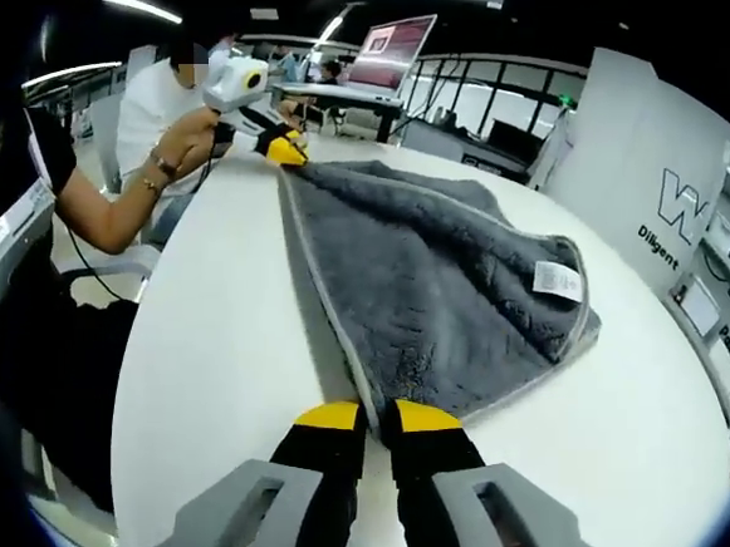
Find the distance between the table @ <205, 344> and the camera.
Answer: 12.3 centimetres
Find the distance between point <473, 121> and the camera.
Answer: 384.8 centimetres
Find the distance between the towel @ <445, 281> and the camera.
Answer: 20.4 centimetres
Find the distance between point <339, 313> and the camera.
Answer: 15.9 centimetres
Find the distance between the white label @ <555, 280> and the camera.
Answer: 19.0 centimetres
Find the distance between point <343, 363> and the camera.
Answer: 13.5 centimetres
